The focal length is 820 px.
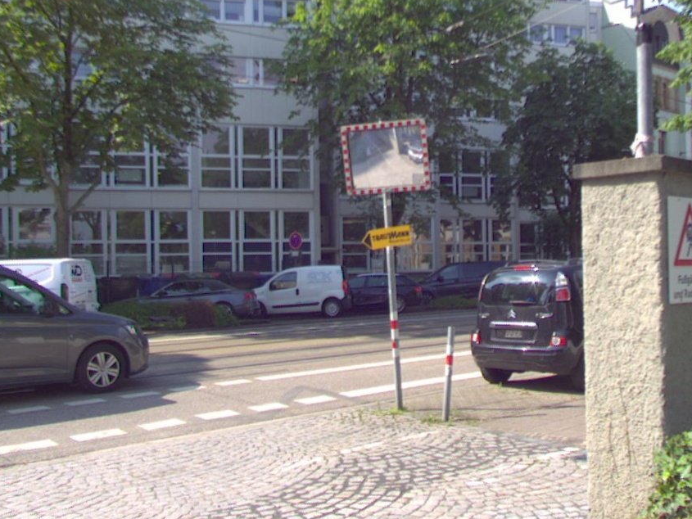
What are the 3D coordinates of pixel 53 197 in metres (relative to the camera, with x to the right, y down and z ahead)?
(-11.45, -2.37, 32.40)

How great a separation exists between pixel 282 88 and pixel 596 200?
16.1 m

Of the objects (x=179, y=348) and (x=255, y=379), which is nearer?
(x=255, y=379)

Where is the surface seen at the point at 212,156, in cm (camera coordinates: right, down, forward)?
(-585, -439, 3615)

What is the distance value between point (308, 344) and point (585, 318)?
702cm

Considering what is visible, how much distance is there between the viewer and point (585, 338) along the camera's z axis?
31.4 ft

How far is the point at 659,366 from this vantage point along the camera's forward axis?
32.0 feet

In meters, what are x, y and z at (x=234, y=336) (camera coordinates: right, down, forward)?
(-2.33, 1.58, 17.28)

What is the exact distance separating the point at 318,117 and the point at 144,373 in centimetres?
2222

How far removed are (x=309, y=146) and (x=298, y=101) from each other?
1950 mm

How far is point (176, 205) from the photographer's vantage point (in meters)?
37.3

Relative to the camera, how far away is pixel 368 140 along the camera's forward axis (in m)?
34.5

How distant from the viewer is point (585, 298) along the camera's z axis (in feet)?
31.5

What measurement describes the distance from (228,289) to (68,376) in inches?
574

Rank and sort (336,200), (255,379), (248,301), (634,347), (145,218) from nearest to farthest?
(634,347), (255,379), (248,301), (145,218), (336,200)

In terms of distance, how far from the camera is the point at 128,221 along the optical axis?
3960cm

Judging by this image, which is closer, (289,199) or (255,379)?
(255,379)

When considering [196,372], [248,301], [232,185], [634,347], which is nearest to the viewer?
[634,347]

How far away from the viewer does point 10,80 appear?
2211 centimetres

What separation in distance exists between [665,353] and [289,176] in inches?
1098

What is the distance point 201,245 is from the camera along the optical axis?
35.5 meters

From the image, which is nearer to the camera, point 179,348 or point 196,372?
point 196,372

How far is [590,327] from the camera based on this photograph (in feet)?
31.1
